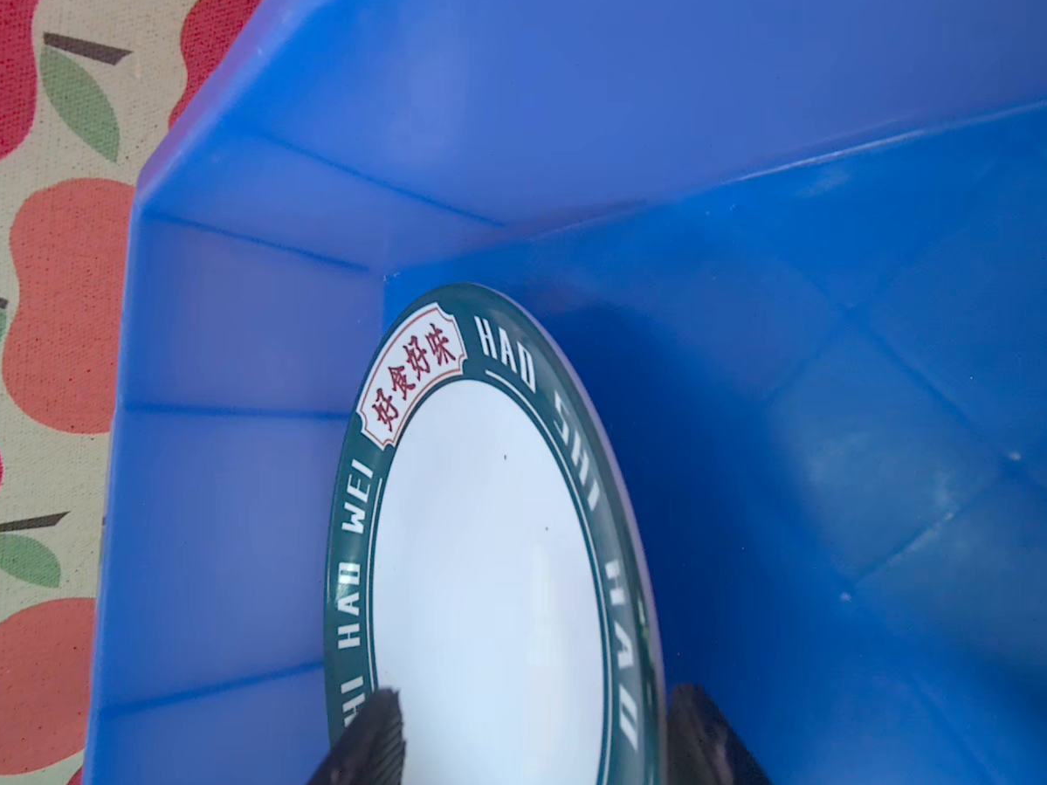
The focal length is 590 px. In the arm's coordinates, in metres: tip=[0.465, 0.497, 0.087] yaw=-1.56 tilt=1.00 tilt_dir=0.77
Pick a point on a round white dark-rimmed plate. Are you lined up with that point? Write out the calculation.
Round white dark-rimmed plate: at (491, 609)
Where the gripper would land, going straight down: (603, 691)
Error right in the picture ~ -0.064 m
Error up in the picture ~ 0.003 m
Picture right, in the arm's axes = (cos(yaw), sin(yaw)) = (cos(-1.56), sin(-1.56)) = (0.011, -1.000)
Picture up, in the arm's axes = (-sin(yaw), cos(yaw)) = (1.000, 0.011)
Move = error right * picture right + error up * picture up = -0.064 * (0.011, -1.000) + 0.003 * (1.000, 0.011) = (0.002, 0.064) m
Target = tip + move = (0.465, 0.497) + (0.002, 0.064) = (0.467, 0.561) m
Length of the move = sqrt(0.002**2 + 0.064**2) = 0.064 m
Lined up (within 0.02 m)? 0.064 >= 0.02, so no
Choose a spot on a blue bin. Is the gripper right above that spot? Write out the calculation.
Blue bin: at (904, 173)
Where the gripper would land, going straight down: (603, 691)
Error right in the picture ~ 0.049 m
Error up in the picture ~ 0.089 m
Picture right, in the arm's axes = (cos(yaw), sin(yaw)) = (cos(-1.56), sin(-1.56)) = (0.011, -1.000)
Picture up, in the arm's axes = (-sin(yaw), cos(yaw)) = (1.000, 0.011)
Move = error right * picture right + error up * picture up = 0.049 * (0.011, -1.000) + 0.089 * (1.000, 0.011) = (0.090, -0.048) m
Target = tip + move = (0.465, 0.497) + (0.090, -0.048) = (0.555, 0.449) m
Length of the move = sqrt(0.090**2 + (-0.048)**2) = 0.102 m
Lined up (within 0.02 m)? 0.102 >= 0.02, so no
